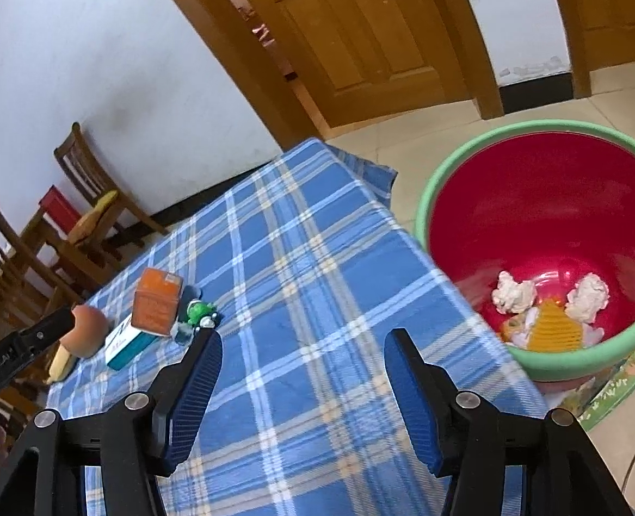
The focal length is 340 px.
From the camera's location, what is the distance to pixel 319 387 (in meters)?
0.20

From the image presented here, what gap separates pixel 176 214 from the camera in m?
1.94

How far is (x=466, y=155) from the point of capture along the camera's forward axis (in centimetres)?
29.6

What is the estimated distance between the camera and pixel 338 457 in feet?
0.55

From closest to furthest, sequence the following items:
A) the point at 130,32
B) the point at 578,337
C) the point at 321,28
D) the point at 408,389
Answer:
the point at 408,389, the point at 578,337, the point at 130,32, the point at 321,28

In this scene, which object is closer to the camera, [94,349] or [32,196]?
[94,349]

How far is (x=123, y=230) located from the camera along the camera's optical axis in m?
2.00

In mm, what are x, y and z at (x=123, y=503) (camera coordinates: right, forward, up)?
(-35, 42, -46)

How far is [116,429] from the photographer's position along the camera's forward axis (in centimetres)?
6.1

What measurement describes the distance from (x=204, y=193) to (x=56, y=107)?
3.524 feet

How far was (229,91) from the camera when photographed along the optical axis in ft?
4.18

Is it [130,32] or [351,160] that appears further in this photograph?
[130,32]

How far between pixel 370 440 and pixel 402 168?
3.943ft

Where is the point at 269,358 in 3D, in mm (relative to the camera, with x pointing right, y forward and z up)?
(-35, 239, -74)

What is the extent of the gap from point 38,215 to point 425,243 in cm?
147.3

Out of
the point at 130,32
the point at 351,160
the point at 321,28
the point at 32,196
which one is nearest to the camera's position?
the point at 351,160

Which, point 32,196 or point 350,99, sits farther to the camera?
point 32,196

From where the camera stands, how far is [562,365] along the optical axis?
15.9 centimetres

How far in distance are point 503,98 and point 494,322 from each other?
1.09 metres

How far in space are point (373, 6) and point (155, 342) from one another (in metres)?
1.45

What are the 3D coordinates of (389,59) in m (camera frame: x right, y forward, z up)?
(0.333, 1.299, 0.887)

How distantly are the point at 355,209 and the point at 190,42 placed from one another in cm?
127.3

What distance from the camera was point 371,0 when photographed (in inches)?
42.66
